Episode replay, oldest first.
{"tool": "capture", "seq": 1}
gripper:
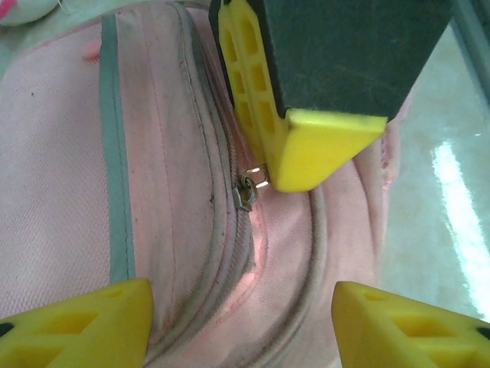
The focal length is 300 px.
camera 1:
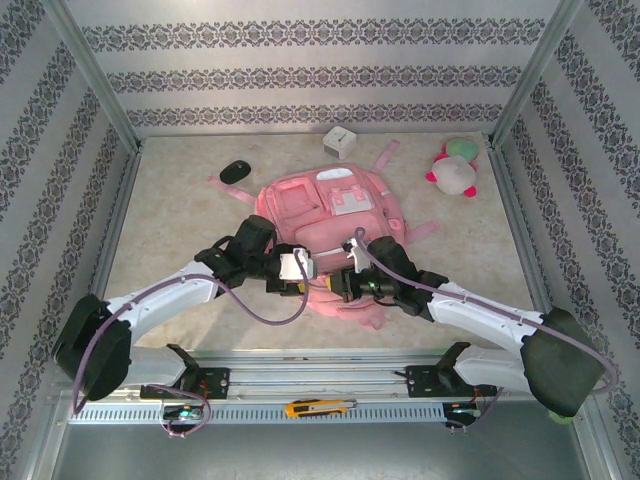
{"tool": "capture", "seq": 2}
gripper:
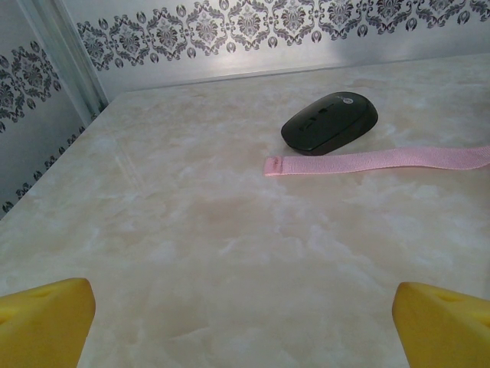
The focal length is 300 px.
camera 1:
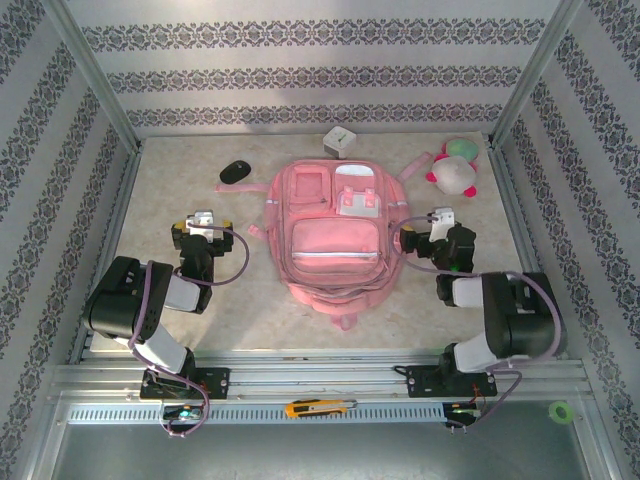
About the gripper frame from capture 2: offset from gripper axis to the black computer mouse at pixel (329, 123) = right 80 millimetres and up 3 millimetres
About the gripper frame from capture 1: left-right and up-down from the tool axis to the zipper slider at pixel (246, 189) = right 2 millimetres and up 22 millimetres
